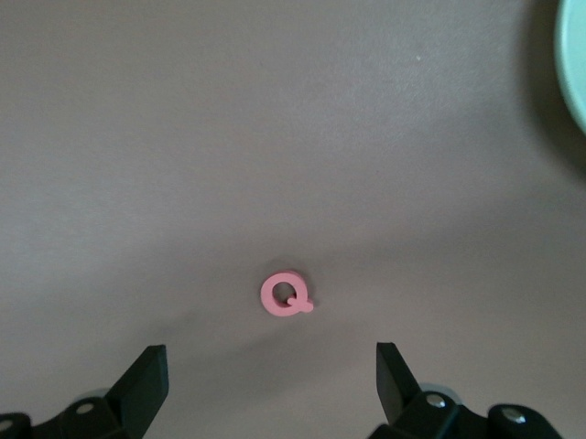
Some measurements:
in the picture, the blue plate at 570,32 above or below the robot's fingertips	Above.
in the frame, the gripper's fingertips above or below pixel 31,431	Above.
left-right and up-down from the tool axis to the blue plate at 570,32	18.3 cm right / 17.0 cm up.
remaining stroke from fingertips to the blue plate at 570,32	7.4 cm.
